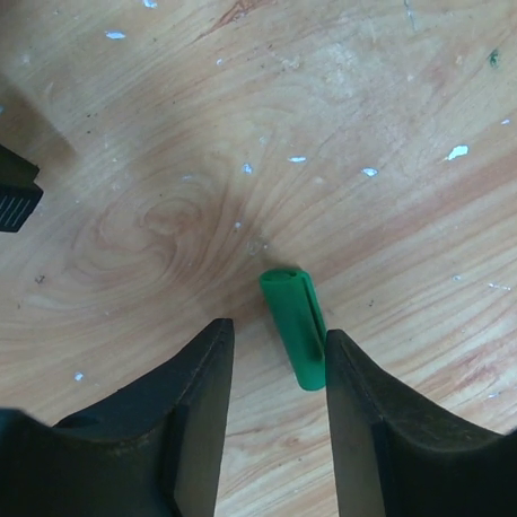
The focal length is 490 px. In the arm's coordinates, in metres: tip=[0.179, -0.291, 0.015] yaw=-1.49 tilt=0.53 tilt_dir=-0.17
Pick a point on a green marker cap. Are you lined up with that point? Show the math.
Green marker cap: at (289, 294)
Where the gripper would land: (277, 336)
Error right in the picture: about 0.002 m
Error up in the picture: about 0.016 m
Picture right, in the arm's axes = (cos(yaw), sin(yaw)) = (cos(-1.49), sin(-1.49)) = (0.081, -0.997)
Picture up, in the arm's axes = (-sin(yaw), cos(yaw)) = (0.997, 0.081)
Move = error right * picture right + error up * picture up = 0.002 * (0.081, -0.997) + 0.016 * (0.997, 0.081) = (0.016, -0.001) m
Goal = tip + move = (0.179, -0.291) + (0.016, -0.001) = (0.195, -0.292) m
Length of the move = sqrt(0.016^2 + (-0.001)^2) = 0.016 m
Lined up (within 0.02 m)? 0.016 < 0.02, so yes
